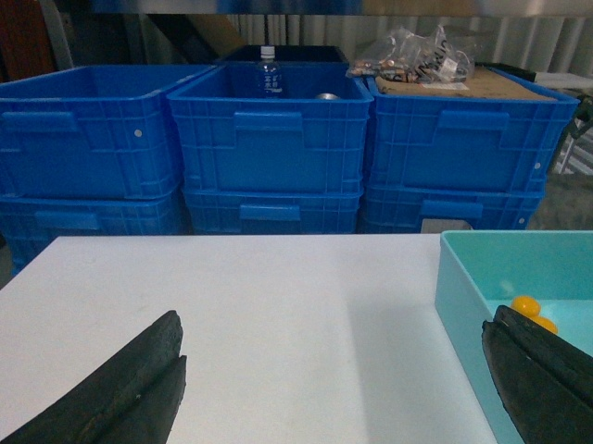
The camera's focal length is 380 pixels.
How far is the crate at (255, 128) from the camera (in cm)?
59.7
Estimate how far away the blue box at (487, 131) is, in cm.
61.6
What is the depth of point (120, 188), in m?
0.596
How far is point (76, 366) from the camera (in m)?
0.390
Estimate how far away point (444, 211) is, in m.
0.670
